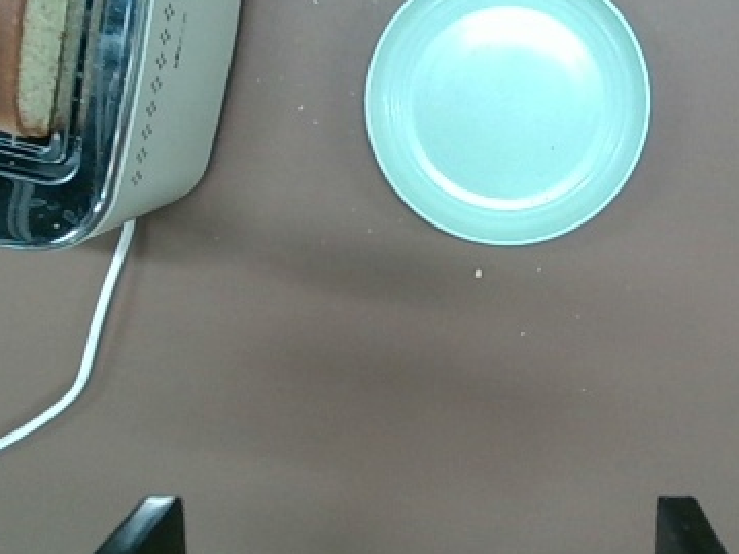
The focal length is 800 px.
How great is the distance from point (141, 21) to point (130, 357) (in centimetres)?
31.1

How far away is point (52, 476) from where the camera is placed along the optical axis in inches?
26.77

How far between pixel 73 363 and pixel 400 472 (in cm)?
26.6

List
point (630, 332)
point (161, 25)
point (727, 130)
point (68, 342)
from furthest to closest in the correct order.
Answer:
point (68, 342), point (630, 332), point (727, 130), point (161, 25)

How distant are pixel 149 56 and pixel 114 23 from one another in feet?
0.083

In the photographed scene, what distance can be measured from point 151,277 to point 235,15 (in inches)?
8.15

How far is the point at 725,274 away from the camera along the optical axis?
1.901ft

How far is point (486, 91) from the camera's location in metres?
0.558

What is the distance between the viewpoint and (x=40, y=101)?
0.400 m

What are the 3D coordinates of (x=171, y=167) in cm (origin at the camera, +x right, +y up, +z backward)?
(-12.1, 6.9, -51.1)

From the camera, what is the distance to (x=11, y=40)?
364mm

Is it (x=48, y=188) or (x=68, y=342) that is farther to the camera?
(x=68, y=342)

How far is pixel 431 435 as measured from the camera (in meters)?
0.637

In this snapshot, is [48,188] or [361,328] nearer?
[48,188]

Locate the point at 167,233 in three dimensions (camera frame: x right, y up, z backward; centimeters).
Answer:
(-14.8, 3.4, -61.7)

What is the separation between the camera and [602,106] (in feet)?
1.794

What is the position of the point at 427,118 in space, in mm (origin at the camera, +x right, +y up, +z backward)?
(42, 114, -567)

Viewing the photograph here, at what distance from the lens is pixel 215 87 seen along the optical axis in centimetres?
54.5

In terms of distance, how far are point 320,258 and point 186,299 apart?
0.352 feet

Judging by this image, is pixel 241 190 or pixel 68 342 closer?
pixel 241 190

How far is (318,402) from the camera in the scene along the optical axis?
0.640 metres

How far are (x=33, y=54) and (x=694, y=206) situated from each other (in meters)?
0.441

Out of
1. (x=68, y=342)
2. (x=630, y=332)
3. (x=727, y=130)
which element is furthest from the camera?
(x=68, y=342)
